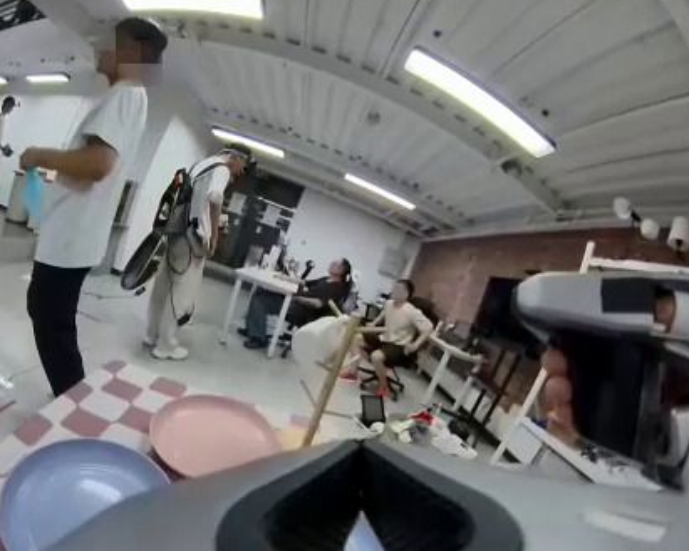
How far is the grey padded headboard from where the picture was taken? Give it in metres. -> I can't spot any grey padded headboard.
